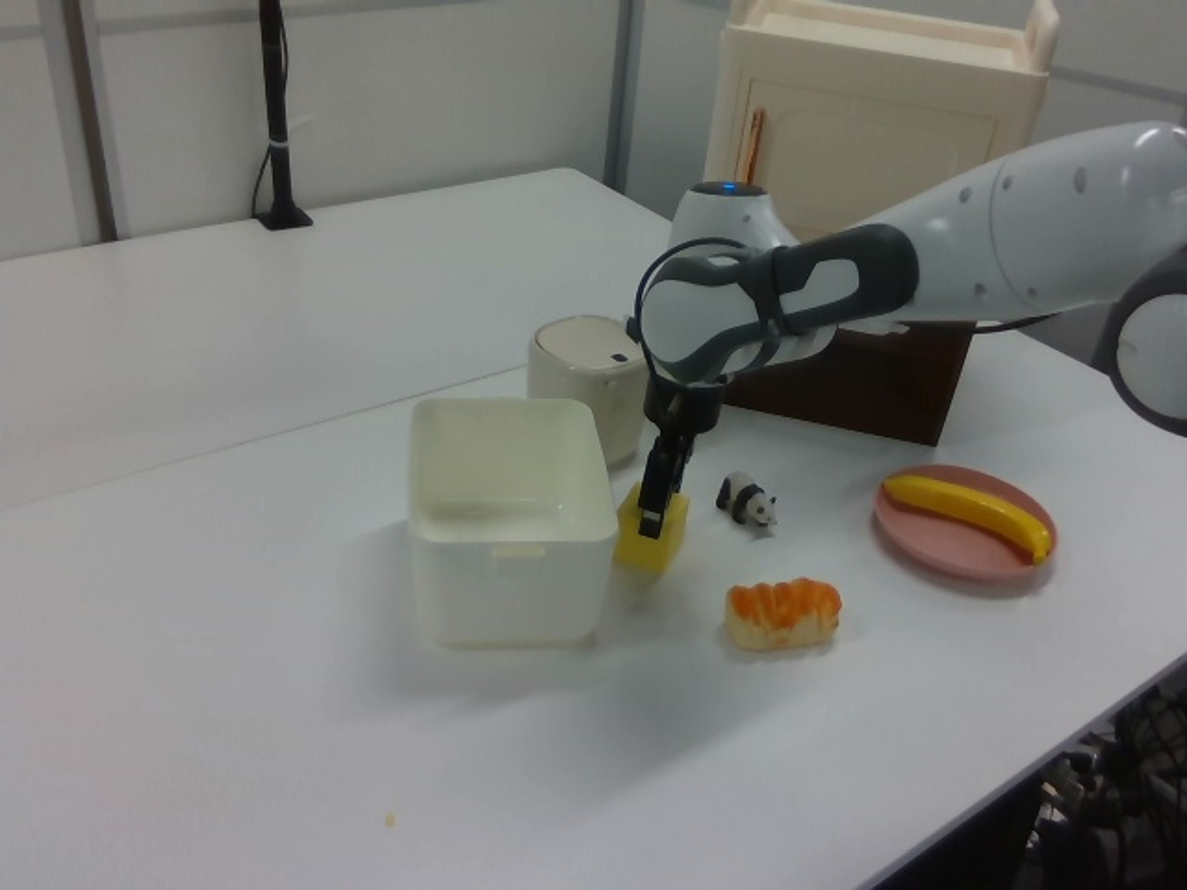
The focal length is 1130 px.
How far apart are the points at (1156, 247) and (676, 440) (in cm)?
49.7
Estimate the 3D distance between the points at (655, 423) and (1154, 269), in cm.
52.3
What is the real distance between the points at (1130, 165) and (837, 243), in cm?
19.2
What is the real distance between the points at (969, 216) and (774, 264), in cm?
14.2
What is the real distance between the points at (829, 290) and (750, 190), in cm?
22.3
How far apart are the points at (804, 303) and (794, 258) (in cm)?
3.3
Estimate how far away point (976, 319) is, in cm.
77.3
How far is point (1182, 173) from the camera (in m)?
0.651
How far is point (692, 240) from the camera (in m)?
0.981
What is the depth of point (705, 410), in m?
1.063
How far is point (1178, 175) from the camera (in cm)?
65.0
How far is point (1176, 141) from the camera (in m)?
0.658
